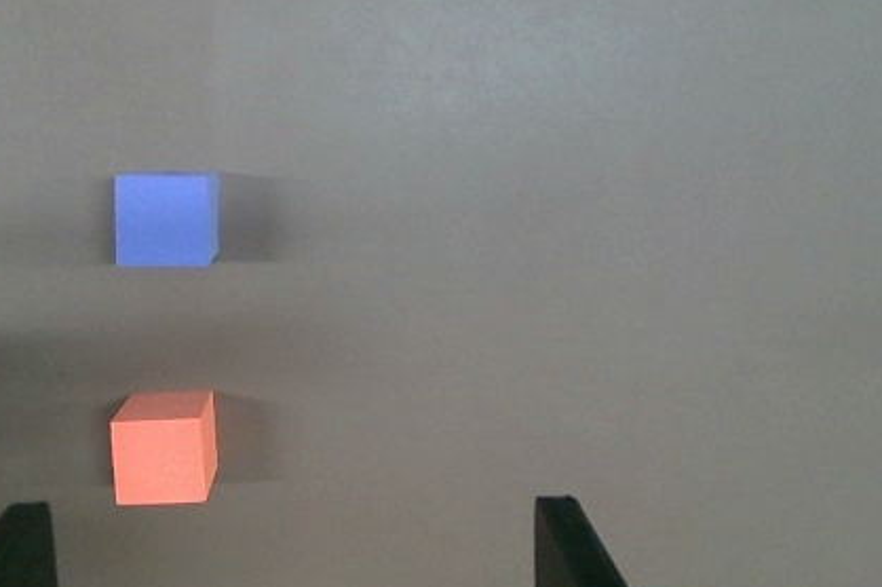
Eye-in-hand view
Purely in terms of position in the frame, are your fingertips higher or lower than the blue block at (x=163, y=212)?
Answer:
Lower.
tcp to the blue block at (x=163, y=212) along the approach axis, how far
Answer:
Around 37.0 centimeters.
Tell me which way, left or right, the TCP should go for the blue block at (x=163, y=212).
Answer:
Left.
